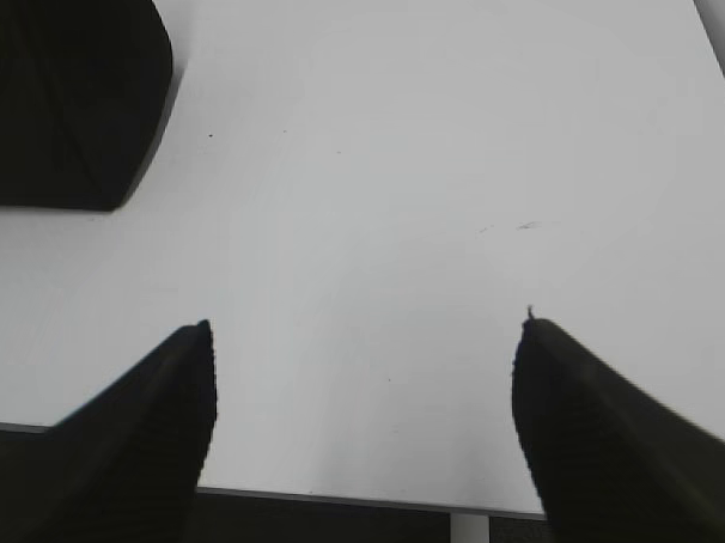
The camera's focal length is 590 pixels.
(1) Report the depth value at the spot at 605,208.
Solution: ~401 mm
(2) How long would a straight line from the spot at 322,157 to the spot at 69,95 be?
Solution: ~167 mm
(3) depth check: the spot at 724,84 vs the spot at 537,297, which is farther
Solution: the spot at 724,84
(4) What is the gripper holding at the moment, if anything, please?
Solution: Nothing
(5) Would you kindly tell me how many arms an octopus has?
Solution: Eight
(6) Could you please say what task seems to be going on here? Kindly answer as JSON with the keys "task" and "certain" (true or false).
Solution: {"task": "unclear; the open gripper is above a mostly empty white surface", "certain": false}
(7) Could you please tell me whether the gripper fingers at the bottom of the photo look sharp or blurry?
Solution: Somewhat blurry
